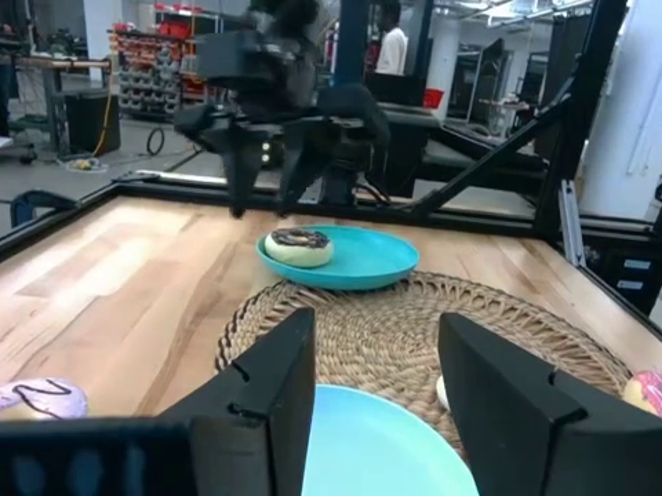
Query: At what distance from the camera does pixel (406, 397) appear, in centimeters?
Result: Pixel (406, 397) sits about 30.5 cm away.
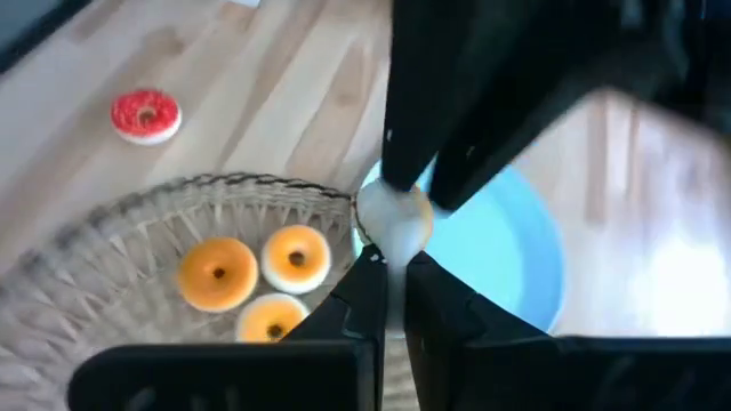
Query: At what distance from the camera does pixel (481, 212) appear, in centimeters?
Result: Pixel (481, 212) sits about 32.9 cm away.
